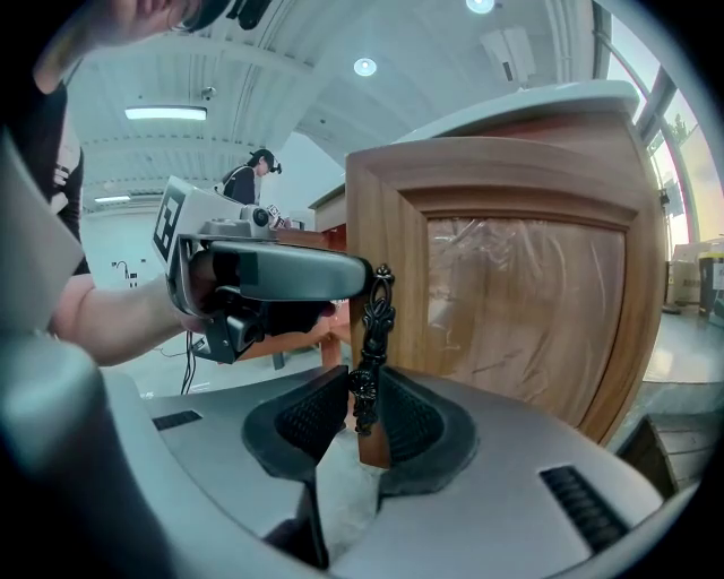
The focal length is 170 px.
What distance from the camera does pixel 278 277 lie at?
0.296 feet

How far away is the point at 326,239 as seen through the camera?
1.399 ft

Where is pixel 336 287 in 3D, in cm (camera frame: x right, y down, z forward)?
(-1.5, 0.3, 9.7)

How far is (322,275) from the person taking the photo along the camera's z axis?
93mm

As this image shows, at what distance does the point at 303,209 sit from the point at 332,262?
3988 millimetres

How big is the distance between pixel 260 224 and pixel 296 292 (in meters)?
0.099

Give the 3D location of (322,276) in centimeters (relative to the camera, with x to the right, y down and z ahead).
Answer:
(-2.2, -0.4, 9.4)

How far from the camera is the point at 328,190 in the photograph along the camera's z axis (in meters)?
0.343

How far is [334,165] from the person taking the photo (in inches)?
160.12

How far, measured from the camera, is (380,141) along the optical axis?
215.34 inches

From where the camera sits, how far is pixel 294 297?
0.309ft

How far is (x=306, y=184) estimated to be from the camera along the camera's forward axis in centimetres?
346.4

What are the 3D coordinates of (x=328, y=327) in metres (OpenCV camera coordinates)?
(-0.096, 0.124, 0.462)

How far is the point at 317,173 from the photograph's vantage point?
3.678 metres
